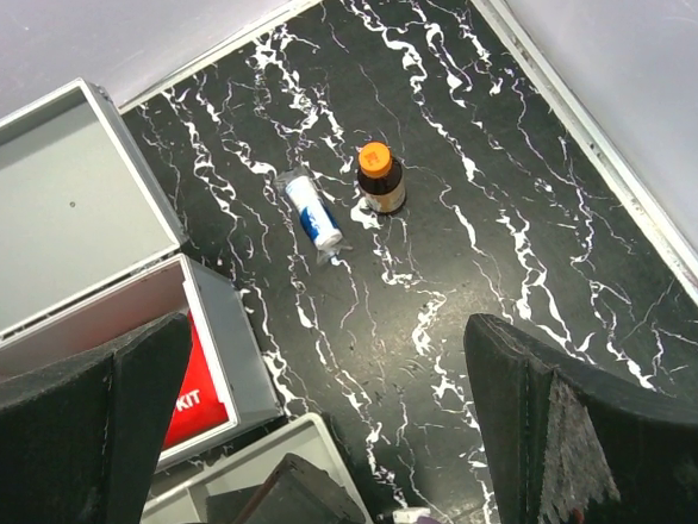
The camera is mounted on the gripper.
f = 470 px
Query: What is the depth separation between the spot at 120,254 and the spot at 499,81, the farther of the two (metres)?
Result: About 0.091 metres.
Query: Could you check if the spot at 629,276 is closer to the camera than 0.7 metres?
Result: Yes.
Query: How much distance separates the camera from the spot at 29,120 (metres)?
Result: About 0.407 metres.
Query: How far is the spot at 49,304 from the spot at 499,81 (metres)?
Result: About 0.527 metres.
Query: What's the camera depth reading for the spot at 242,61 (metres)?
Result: About 0.605 metres.
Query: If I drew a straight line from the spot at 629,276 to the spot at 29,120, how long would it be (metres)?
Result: About 0.572 metres.
